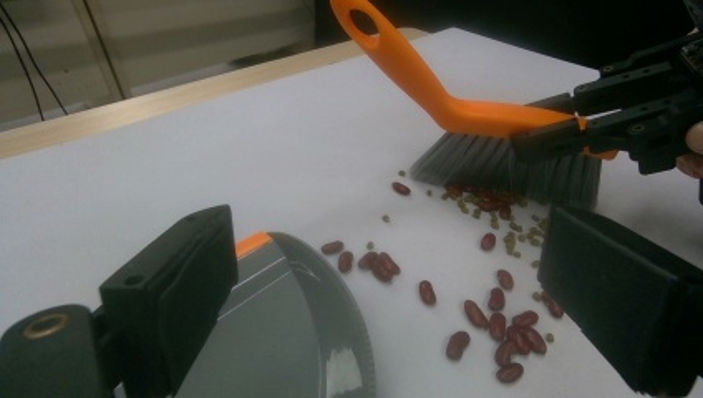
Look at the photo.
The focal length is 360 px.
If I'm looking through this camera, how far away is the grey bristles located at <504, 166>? 28.0 cm, roughly.
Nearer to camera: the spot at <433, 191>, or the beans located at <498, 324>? The beans located at <498, 324> is in front.
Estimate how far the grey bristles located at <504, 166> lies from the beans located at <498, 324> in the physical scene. ~13.2 cm
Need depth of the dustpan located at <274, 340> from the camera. About 18.6 cm.
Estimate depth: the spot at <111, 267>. 21.8 cm or so.
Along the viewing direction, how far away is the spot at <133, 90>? Roughly 130.8 cm from the viewpoint.
